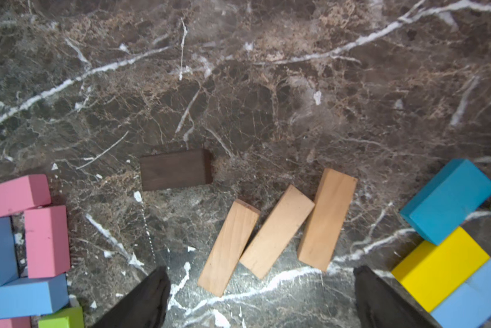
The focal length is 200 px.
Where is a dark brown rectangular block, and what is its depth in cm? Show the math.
Location: (176, 169)
Edge pixels: (140, 174), (212, 165)
Span in the image = √((212 − 140)² + (174 − 165)²) = 73 px
Real span ≈ 6.3 cm
Distance = focal length × real span / span in the image = 200 × 6.3 / 73 = 17.3 cm
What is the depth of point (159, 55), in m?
0.191
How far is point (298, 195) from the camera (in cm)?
16.1
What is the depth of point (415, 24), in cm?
16.7
